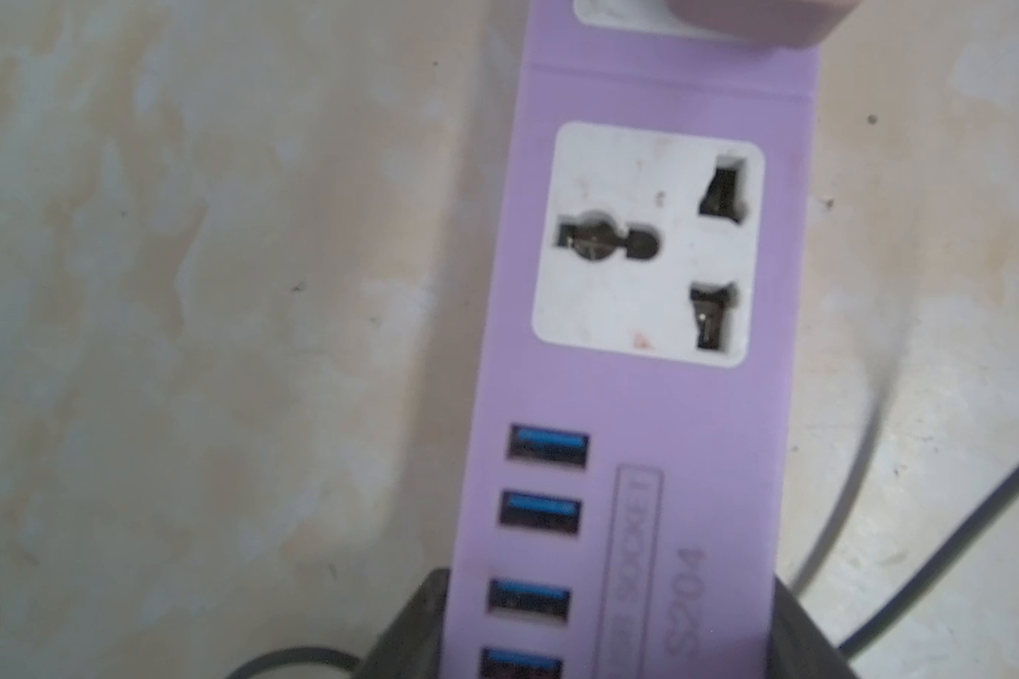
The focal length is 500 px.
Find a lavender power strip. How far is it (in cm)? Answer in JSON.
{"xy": [641, 406], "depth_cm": 7.0}
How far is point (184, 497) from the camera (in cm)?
9.7
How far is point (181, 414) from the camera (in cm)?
9.8
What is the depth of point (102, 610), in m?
0.095
